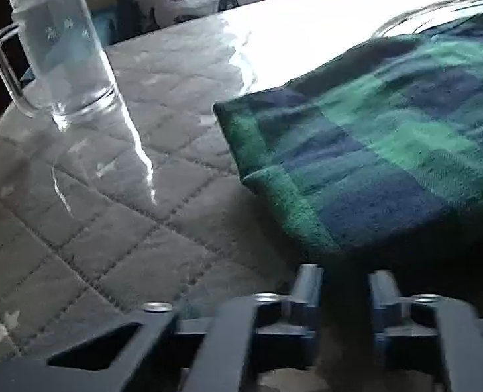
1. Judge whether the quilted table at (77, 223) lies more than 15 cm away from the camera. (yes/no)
yes
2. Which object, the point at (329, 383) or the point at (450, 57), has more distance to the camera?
the point at (450, 57)
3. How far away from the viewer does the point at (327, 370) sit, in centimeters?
17.5 cm
